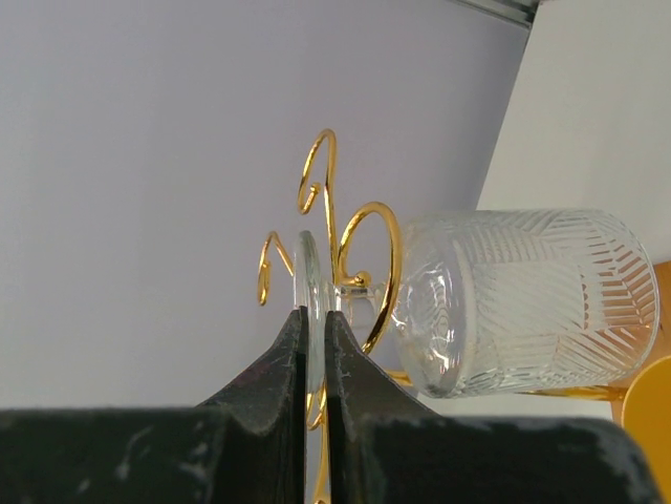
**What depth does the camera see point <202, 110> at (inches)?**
23 inches.

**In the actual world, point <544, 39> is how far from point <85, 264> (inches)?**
26 inches.

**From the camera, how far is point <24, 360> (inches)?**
24 inches.

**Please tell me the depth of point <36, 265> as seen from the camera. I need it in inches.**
23 inches.

